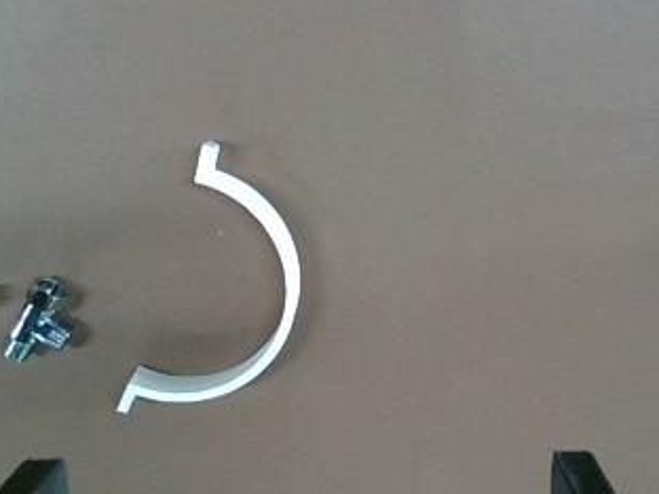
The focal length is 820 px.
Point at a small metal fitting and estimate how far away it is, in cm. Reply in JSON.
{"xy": [36, 326], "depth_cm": 55.0}
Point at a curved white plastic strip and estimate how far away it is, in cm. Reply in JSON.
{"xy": [159, 387], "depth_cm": 55.5}
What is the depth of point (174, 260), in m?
0.560
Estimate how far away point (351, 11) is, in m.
0.535
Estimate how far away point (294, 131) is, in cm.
54.7
